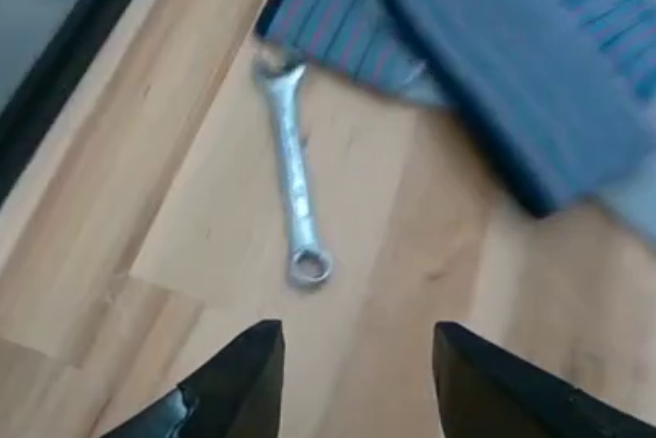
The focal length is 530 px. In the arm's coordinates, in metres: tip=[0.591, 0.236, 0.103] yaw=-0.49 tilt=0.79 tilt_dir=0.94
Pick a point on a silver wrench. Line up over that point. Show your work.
Silver wrench: at (296, 175)
Where the gripper would land: (301, 405)
Gap right in the image ≈ -0.005 m
Gap up in the image ≈ 0.092 m
Image right, in the arm's axes = (cos(yaw), sin(yaw)) = (cos(-0.49), sin(-0.49)) = (0.882, -0.471)
Image up, in the arm's axes = (-sin(yaw), cos(yaw)) = (0.471, 0.882)
Move = gap right · image right + gap up · image up = -0.005 · (0.882, -0.471) + 0.092 · (0.471, 0.882) = (0.039, 0.083) m
Goal = tip + move = (0.591, 0.236) + (0.039, 0.083) = (0.630, 0.319) m
Distance to move = √(0.039² + 0.083²) = 0.092 m
Already lined up (within 0.02 m)? 0.092 ≥ 0.02, so no
